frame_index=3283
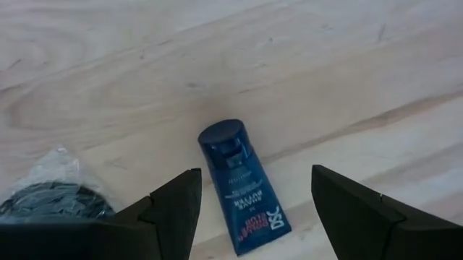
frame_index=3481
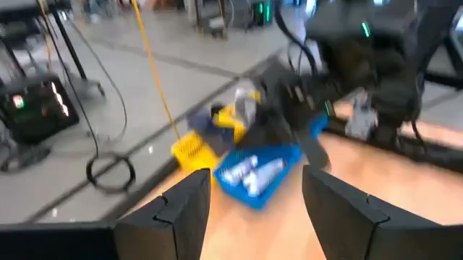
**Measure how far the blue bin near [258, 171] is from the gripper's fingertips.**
Approx. 37.8 centimeters

